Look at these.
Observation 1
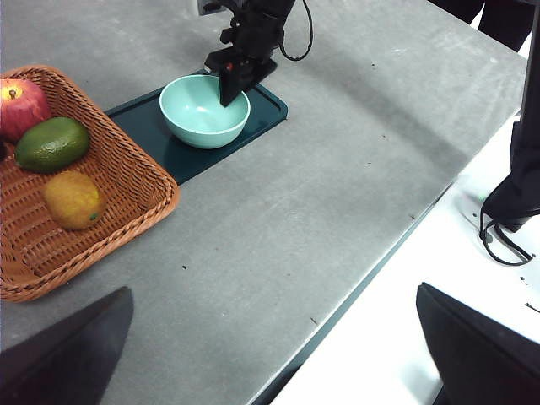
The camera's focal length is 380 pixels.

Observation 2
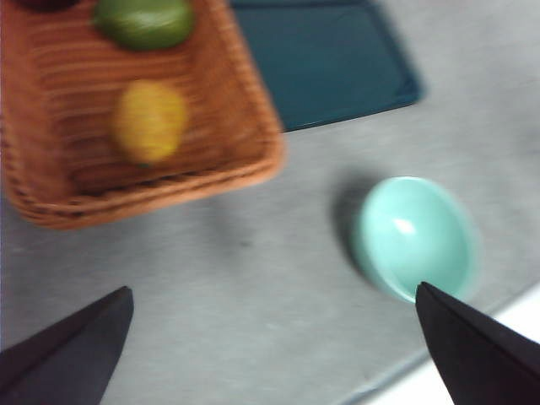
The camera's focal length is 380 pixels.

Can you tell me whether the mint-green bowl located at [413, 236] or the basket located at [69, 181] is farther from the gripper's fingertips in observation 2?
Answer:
mint-green bowl
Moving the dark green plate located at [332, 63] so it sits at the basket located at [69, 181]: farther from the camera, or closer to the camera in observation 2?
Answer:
closer
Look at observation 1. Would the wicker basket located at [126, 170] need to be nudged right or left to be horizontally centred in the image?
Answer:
right
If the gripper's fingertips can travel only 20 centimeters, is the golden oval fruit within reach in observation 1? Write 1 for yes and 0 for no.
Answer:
0
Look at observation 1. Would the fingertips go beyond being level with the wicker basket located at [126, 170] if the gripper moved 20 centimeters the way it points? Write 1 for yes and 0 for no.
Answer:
0
